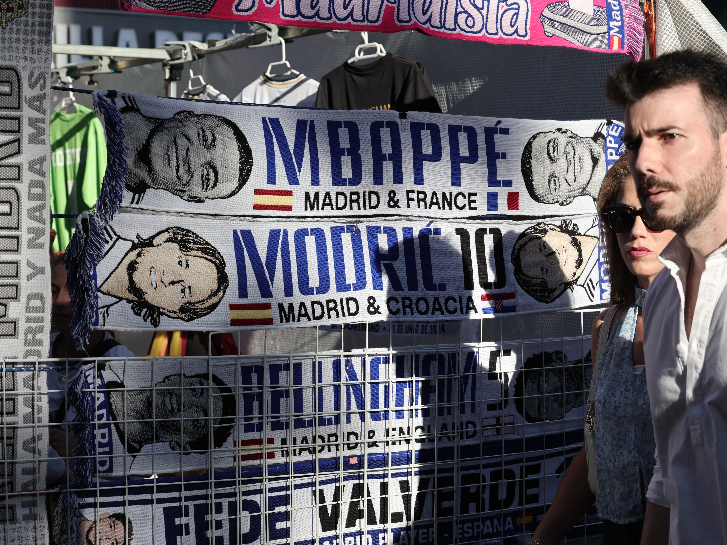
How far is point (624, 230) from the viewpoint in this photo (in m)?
1.84

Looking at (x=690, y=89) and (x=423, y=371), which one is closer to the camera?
(x=690, y=89)

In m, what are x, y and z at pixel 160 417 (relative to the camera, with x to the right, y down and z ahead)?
(-0.58, 0.42, 1.90)

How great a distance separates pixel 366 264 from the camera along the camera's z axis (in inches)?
84.8

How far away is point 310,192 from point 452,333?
1243 mm

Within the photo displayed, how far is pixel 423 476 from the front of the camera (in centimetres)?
216

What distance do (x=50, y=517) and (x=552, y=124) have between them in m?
2.08

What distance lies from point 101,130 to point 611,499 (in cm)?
394

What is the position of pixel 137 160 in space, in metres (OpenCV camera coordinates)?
(-0.66, -0.32, 1.91)

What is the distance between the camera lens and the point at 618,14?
2.52 meters

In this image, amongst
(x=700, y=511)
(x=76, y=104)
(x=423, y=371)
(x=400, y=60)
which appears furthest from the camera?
(x=76, y=104)

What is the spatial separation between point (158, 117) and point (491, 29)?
1.22 meters

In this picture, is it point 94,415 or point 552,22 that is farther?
point 552,22

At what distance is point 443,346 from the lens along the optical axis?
221 cm

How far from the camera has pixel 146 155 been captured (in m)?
1.92

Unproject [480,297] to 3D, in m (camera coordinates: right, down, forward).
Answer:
(0.40, 0.09, 2.29)

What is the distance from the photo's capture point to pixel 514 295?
2339mm

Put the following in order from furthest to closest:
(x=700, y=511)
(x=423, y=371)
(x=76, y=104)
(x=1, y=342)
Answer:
(x=76, y=104) > (x=423, y=371) > (x=1, y=342) > (x=700, y=511)

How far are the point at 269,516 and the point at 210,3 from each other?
5.18 feet

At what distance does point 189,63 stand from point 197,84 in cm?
55

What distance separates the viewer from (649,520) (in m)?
1.48

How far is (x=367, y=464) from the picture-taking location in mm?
2078

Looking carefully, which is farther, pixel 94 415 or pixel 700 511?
pixel 94 415
